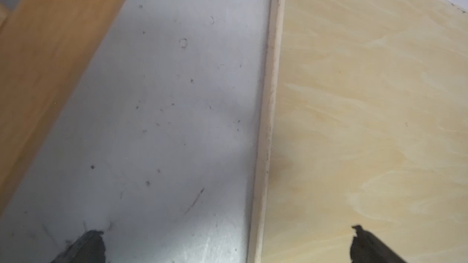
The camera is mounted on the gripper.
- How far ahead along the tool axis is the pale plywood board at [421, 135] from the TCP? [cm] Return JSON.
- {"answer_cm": 8.6}
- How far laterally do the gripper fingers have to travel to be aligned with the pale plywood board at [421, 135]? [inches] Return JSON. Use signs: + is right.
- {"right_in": 5.3}
